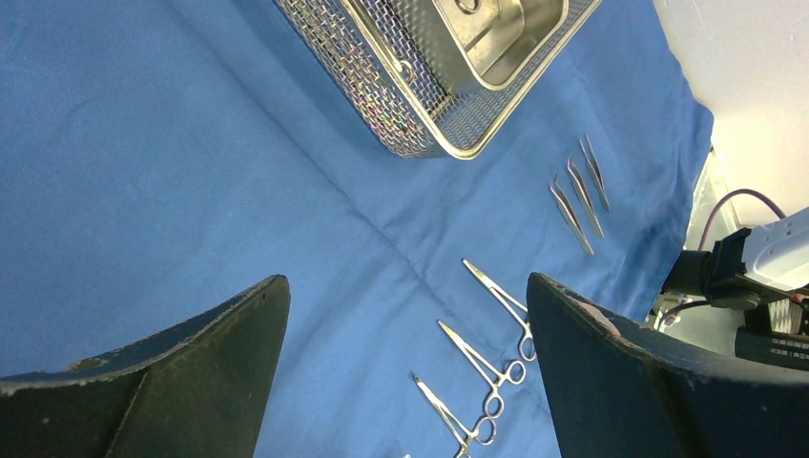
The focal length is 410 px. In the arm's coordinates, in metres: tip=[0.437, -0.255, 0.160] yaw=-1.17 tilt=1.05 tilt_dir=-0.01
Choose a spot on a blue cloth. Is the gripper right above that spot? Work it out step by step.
Blue cloth: at (200, 176)
Where the gripper would land: (280, 265)
Gap right in the picture ≈ -0.048 m
Gap up in the picture ≈ 0.054 m
Picture right, in the arm's axes = (cos(yaw), sin(yaw)) = (cos(-1.17), sin(-1.17)) = (0.390, -0.921)
Picture up, in the arm's axes = (-sin(yaw), cos(yaw)) = (0.921, 0.390)
Move = gap right · picture right + gap up · picture up = -0.048 · (0.390, -0.921) + 0.054 · (0.921, 0.390) = (0.031, 0.065) m
Goal = tip + move = (0.437, -0.255) + (0.031, 0.065) = (0.468, -0.190) m
Length of the move = √(0.031² + 0.065²) = 0.072 m
Lined up (within 0.02 m)? 0.072 ≥ 0.02, so no
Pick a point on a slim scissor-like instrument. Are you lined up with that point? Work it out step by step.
Slim scissor-like instrument: at (512, 376)
Where the gripper would land: (280, 265)
Gap right in the picture ≈ 0.229 m
Gap up in the picture ≈ -0.116 m
Picture right, in the arm's axes = (cos(yaw), sin(yaw)) = (cos(-1.17), sin(-1.17)) = (0.390, -0.921)
Picture up, in the arm's axes = (-sin(yaw), cos(yaw)) = (0.921, 0.390)
Move = gap right · picture right + gap up · picture up = 0.229 · (0.390, -0.921) + (-0.116) · (0.921, 0.390) = (-0.018, -0.256) m
Goal = tip + move = (0.437, -0.255) + (-0.018, -0.256) = (0.419, -0.511) m
Length of the move = √((-0.018)² + (-0.256)²) = 0.257 m
Lined up (within 0.02 m)? 0.257 ≥ 0.02, so no
